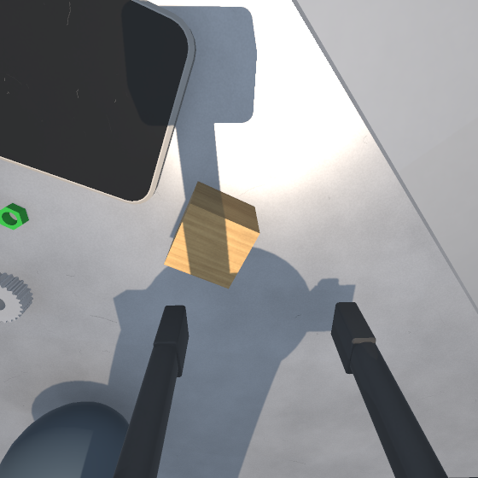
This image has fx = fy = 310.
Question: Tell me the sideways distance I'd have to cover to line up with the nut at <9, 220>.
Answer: 113 millimetres to the left

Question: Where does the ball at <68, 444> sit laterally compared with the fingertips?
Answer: 95 millimetres to the left

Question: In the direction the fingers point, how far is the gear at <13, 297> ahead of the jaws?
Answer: 11 millimetres

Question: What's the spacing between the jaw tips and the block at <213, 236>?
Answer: 52 millimetres

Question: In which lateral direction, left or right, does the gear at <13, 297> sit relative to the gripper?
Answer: Left

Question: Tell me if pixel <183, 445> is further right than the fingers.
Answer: No

